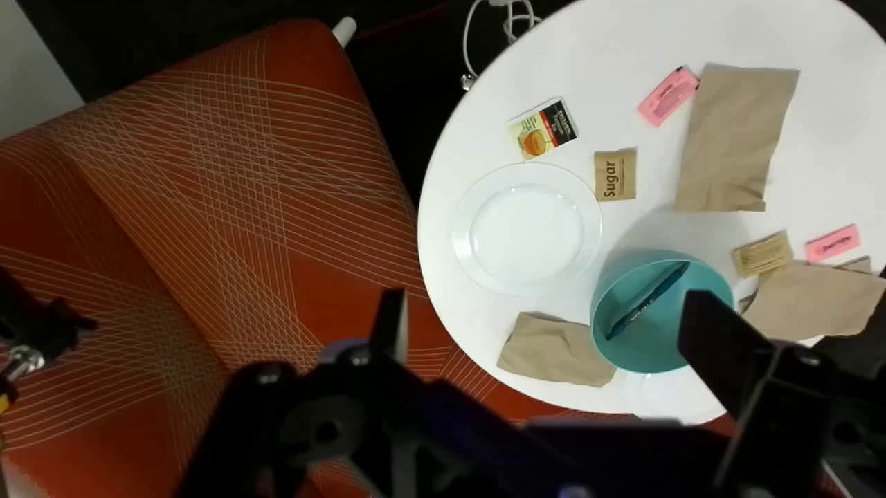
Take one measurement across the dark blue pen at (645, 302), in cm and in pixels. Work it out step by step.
Physical size ≈ 14.2 cm
Endpoints: (606, 340), (688, 262)
Size in the image = √((688 - 606)² + (340 - 262)²) = 113 px
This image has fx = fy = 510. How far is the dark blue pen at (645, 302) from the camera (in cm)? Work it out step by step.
Depth = focal length × physical size / size in the image = 510 × 14.2 / 113 = 64.1 cm
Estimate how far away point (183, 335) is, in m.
1.01
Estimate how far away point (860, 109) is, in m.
0.56
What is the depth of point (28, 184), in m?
0.83
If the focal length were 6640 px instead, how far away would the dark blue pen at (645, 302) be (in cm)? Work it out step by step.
Depth = focal length × physical size / size in the image = 6640 × 14.2 / 113 = 834.4 cm
